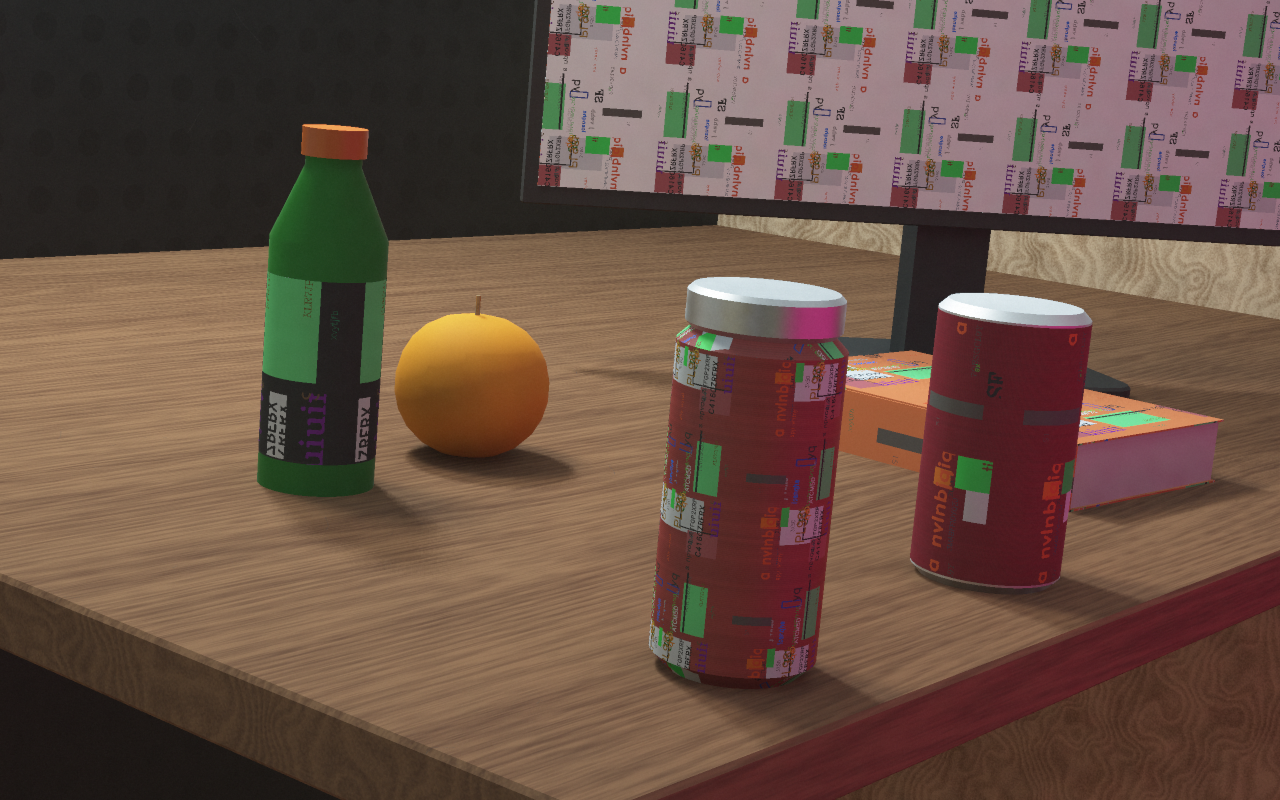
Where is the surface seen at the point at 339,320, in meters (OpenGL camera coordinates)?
(-0.136, 0.036, -0.934)

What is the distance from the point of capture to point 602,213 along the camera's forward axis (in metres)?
2.132

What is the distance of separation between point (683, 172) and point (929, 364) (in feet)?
0.717

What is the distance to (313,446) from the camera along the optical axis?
37.13 inches

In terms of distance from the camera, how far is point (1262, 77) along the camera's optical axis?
4.742 ft

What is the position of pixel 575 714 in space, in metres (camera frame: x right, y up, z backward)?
(-0.022, -0.106, -0.691)

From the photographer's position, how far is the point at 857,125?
1.372 metres

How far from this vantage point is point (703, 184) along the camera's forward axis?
1.352 metres

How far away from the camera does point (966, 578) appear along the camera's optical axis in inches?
34.69

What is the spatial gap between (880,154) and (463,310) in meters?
0.343

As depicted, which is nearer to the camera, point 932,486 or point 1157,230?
point 932,486

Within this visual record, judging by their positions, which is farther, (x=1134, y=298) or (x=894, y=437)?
(x=1134, y=298)

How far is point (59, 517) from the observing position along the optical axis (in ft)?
2.874

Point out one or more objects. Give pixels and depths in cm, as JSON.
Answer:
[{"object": "can", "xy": [1000, 442], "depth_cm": 86.8}, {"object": "monitor", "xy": [917, 123], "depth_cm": 138.3}]

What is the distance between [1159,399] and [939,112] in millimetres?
248

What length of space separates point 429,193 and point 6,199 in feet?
1.501

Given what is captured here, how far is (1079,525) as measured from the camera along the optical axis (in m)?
1.022

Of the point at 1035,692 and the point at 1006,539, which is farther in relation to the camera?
the point at 1006,539
